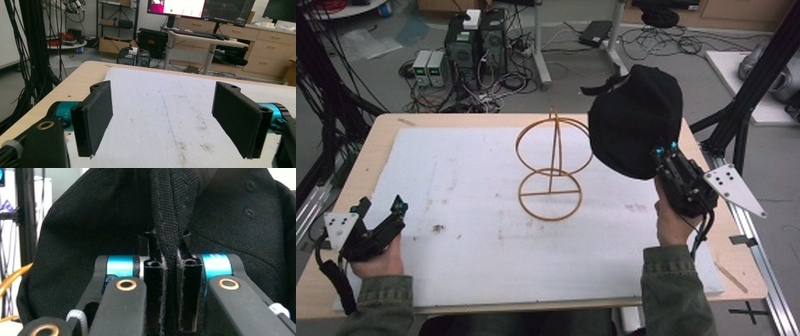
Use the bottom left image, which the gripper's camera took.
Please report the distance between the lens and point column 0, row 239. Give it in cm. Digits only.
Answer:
129.9
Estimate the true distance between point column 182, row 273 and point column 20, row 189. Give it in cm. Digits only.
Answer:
159.8
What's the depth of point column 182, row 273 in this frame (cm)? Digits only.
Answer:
8.5
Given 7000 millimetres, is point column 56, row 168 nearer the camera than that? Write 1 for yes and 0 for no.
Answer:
1
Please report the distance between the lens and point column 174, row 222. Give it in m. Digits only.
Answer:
0.095
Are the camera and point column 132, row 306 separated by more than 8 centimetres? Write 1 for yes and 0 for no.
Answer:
0
